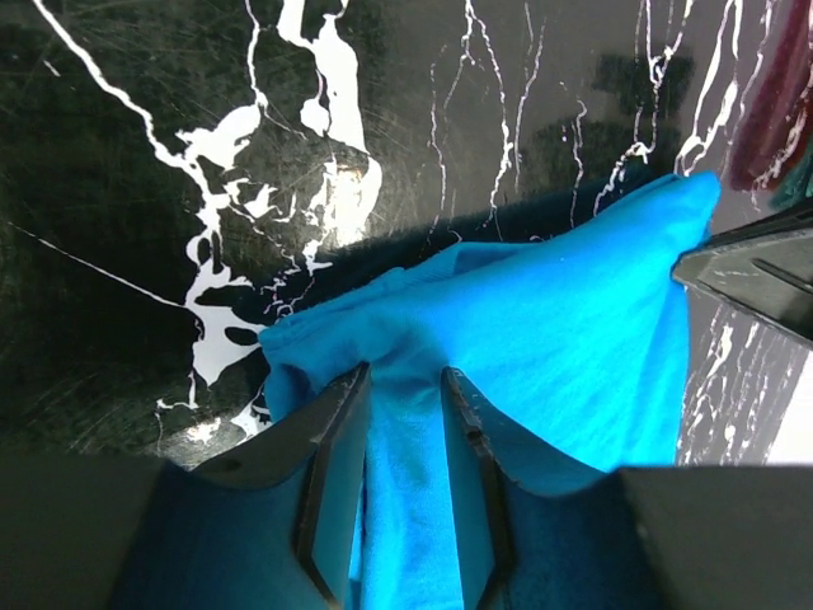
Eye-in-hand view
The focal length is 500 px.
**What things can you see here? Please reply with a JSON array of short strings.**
["blue fabric", "dark surface with white veins", "dark gripper jaws at the bottom", "dark pointed tip at the right", "dark red item in the upper right", "green item at the right edge"]

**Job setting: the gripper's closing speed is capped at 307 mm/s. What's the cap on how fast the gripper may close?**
307 mm/s

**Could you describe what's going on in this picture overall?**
A bright blue piece of fabric lies on a dark, glossy surface with white marble-like veins. The dark jaws of a gripper reach in from the bottom edge, and another dark gripper-like tip touches the cloth at the right. Something dark red and a bit of green show in the upper right corner.

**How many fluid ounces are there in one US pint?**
One US pint is 16 US fluid ounces.

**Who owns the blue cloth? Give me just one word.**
Unknown

**which way to nudge the arm for the point at pixel (546, 343), left or right
Answer in a sentence.**
To center on the point at pixel (546, 343), the arm must translate right.

